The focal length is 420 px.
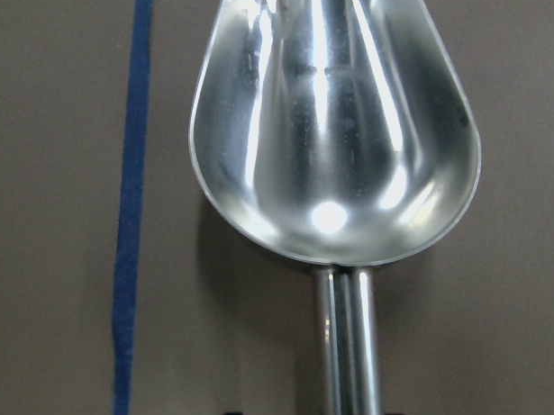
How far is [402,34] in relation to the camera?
0.582 feet

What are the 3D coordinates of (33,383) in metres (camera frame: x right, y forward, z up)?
(-0.098, 0.167, -0.071)

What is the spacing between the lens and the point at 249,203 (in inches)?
6.36

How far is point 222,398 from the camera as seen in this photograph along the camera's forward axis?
0.540 feet

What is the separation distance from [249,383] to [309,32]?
148 millimetres

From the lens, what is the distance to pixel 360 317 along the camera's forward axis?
0.14 m

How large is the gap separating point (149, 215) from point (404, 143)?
11.0 centimetres

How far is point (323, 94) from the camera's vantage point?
0.17 m

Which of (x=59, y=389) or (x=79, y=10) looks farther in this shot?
(x=79, y=10)

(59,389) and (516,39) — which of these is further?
(516,39)

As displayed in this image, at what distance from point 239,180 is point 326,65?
63 mm

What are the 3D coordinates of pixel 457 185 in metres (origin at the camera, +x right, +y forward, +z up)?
(0.068, 0.157, 0.008)

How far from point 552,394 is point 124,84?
0.732 ft

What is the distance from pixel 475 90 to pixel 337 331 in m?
0.13

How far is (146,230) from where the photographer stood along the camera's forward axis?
0.18m

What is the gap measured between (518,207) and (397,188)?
5.9cm

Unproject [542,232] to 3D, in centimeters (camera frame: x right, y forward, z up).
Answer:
(11.2, 17.5, -1.1)

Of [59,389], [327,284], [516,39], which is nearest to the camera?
[327,284]

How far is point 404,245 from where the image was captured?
0.15m

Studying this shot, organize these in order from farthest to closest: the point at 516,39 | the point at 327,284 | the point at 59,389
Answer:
1. the point at 516,39
2. the point at 59,389
3. the point at 327,284

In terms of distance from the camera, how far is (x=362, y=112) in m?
0.17

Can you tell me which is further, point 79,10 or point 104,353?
point 79,10

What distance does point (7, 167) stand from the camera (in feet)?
0.61
